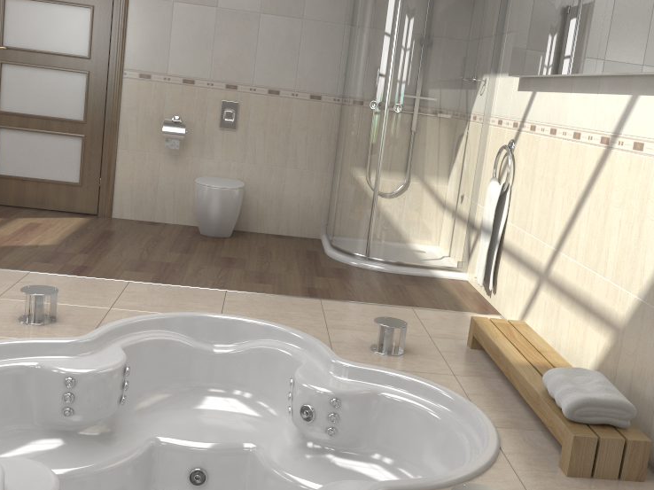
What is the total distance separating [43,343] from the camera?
3074 millimetres

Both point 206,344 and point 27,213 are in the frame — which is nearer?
point 206,344

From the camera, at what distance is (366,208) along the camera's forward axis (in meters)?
5.07

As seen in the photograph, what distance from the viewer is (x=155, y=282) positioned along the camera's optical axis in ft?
13.7

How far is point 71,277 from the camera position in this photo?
13.3 feet

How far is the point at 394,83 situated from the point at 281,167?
1.24m

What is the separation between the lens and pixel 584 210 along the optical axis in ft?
11.0

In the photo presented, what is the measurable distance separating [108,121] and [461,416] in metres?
3.68

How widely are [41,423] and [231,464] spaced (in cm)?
78

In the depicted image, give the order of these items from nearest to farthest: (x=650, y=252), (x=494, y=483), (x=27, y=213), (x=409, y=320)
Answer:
(x=494, y=483)
(x=650, y=252)
(x=409, y=320)
(x=27, y=213)

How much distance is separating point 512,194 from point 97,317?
90.0 inches

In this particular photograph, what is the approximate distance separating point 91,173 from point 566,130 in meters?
3.48

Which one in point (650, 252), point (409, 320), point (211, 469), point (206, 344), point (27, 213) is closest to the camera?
point (650, 252)

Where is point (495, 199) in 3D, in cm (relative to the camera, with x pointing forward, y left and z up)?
(439, -95, 25)

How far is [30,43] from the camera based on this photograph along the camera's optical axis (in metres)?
5.49

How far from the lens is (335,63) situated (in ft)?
18.5

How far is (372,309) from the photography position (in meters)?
4.13

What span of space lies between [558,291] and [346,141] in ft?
6.93

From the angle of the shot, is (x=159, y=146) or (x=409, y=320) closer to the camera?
(x=409, y=320)

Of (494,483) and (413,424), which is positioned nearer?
(494,483)

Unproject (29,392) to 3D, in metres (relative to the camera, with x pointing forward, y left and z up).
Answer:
(3.04, 1.13, -0.56)

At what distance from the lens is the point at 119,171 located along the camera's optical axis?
5674mm

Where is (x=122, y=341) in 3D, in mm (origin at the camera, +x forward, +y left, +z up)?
(3363, 863, -407)
